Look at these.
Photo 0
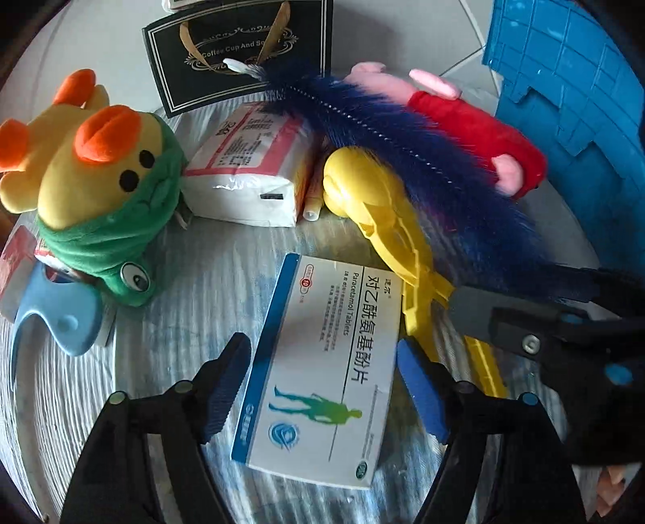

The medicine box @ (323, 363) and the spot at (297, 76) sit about 22.4 cm from each other.
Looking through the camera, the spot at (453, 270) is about 16.9 cm away.
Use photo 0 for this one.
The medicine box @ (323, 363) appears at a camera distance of 12.2 cm.
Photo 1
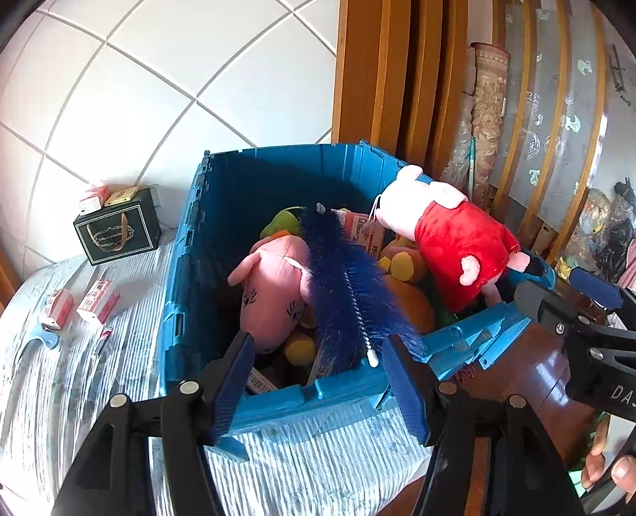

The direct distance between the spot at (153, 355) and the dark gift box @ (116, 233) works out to 44.5 cm.
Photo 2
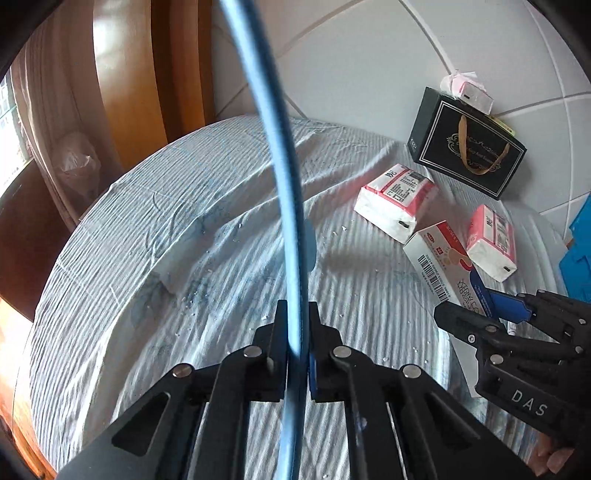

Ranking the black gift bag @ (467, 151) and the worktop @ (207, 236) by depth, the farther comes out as the black gift bag.
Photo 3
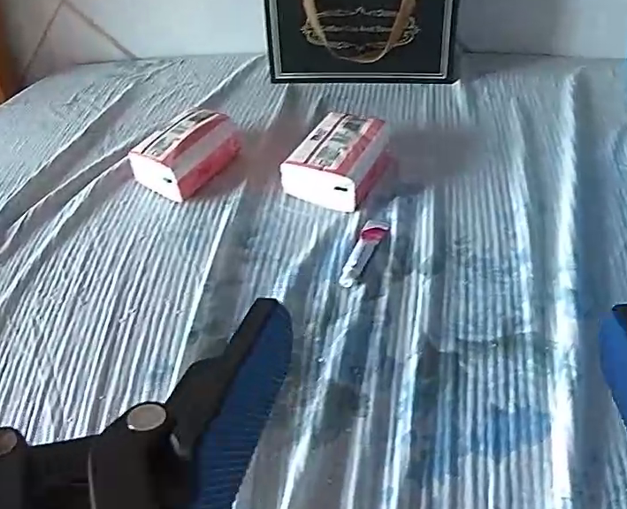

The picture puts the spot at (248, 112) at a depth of 75.0 cm.
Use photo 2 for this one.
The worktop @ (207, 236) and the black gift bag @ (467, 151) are 54.6 cm apart.
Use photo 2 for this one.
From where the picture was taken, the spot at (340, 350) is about 7.2 cm away.
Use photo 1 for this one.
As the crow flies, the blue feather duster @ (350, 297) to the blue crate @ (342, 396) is 7.3 cm.
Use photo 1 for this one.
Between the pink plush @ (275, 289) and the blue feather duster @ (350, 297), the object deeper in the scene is the pink plush.
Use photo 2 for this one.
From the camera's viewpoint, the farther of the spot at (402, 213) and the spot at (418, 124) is the spot at (418, 124).
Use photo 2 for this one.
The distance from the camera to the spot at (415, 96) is 41.2 cm.
